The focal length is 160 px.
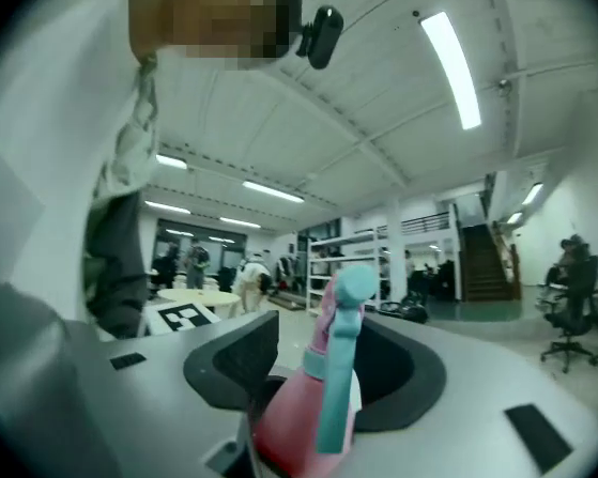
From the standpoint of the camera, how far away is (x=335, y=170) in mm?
2597

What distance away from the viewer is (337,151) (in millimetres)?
2142

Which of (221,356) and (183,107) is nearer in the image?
(221,356)

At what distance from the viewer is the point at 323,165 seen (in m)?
2.469

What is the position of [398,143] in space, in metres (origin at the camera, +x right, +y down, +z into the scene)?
(1.406, -1.359, 1.859)

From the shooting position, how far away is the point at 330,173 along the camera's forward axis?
2.688 meters

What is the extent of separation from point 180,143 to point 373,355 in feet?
9.103

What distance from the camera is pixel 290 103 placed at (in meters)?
1.385

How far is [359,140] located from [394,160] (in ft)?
3.065

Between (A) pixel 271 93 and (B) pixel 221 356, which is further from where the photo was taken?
(A) pixel 271 93

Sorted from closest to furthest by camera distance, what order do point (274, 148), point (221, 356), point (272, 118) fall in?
point (221, 356) < point (272, 118) < point (274, 148)

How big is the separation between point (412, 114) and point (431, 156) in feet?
3.428

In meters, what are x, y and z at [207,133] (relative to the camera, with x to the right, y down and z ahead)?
(-1.189, -1.336, 1.693)

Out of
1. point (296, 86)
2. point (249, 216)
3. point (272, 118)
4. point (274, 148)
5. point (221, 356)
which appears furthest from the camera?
point (249, 216)

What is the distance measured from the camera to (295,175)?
2802 mm

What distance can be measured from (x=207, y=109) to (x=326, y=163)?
1823 millimetres

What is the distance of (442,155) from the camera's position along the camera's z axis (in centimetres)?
188.8

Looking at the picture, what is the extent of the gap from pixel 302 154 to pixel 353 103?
3.411 ft

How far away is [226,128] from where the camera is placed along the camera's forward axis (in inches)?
65.79

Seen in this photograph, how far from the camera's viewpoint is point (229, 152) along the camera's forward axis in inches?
82.51

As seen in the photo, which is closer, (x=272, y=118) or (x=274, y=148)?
(x=272, y=118)

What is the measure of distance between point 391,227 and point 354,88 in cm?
228.9

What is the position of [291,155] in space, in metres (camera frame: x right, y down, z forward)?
(-0.121, -1.247, 2.253)
